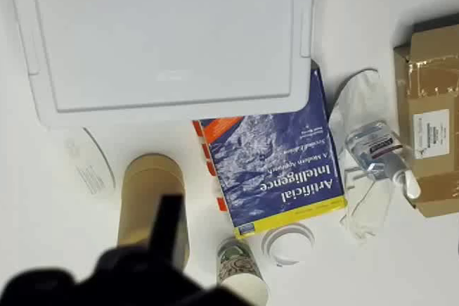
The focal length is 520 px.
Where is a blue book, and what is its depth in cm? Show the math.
Pixel: (276, 157)
Edges: (212, 174), (332, 137)
Size in the image = sqrt((332 - 212)**2 + (174 - 137)**2) = 126 px
Real size ~ 18.6 cm
Depth = focal length * real size / size in the image = 520 * 18.6 / 126 = 76.8 cm
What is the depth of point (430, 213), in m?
0.846
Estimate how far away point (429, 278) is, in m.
0.964
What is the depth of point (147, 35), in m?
0.585
